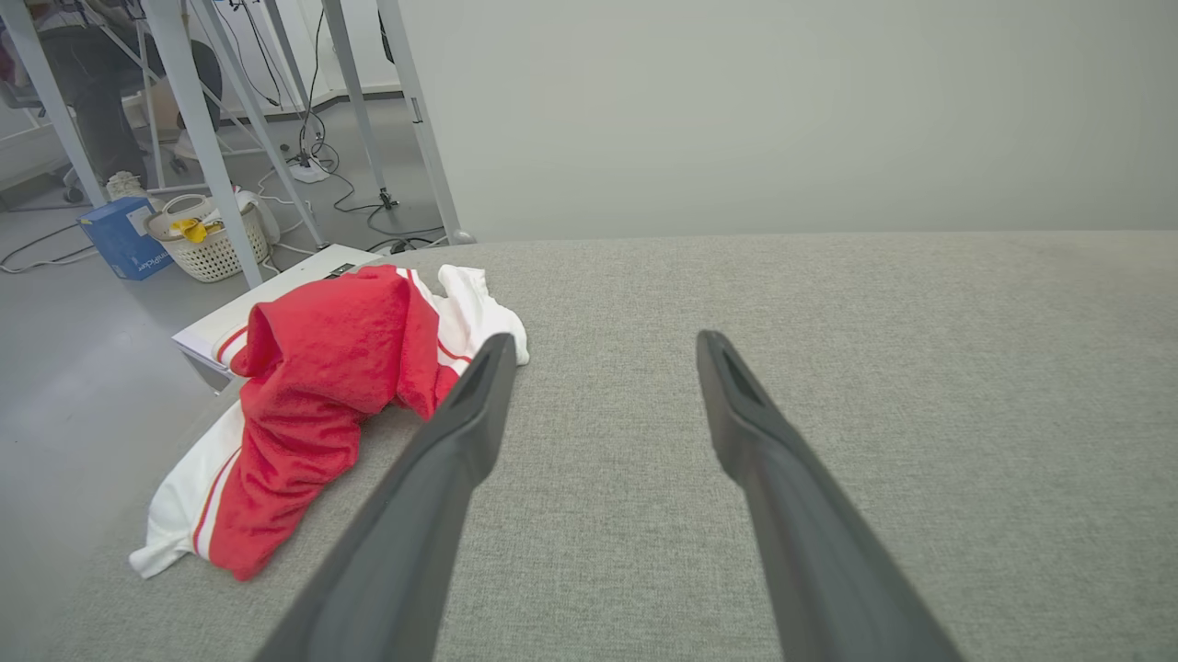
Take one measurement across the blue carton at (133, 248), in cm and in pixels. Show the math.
Physical span ≈ 19.0 cm
Endpoints: (109, 203), (148, 275)
Span in the image = sqrt((148 - 109)^2 + (275 - 203)^2) = 82 px
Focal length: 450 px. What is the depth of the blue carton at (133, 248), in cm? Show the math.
Depth = focal length * physical span / span in the image = 450 * 19.0 / 82 = 104.3 cm
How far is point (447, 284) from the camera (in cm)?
33.3
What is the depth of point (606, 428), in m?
0.25
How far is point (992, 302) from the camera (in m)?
0.30
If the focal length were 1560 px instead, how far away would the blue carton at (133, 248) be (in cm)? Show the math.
Depth = focal length * physical span / span in the image = 1560 * 19.0 / 82 = 361.5 cm
